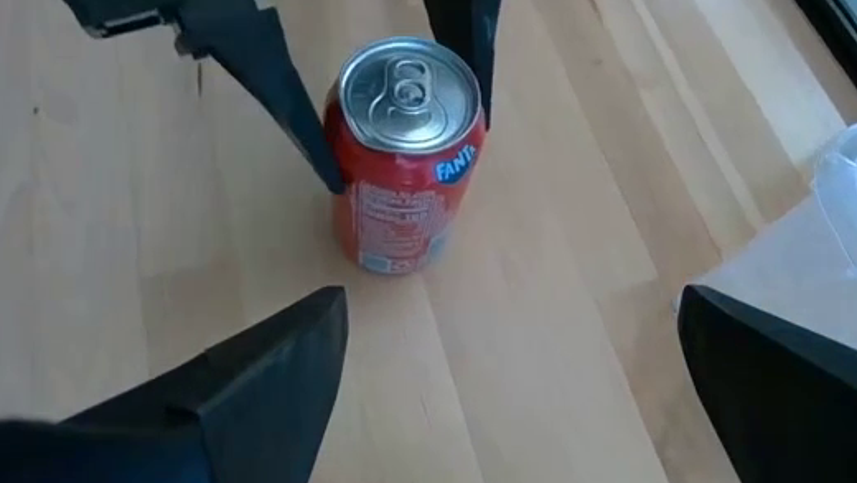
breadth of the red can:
2.2 in.
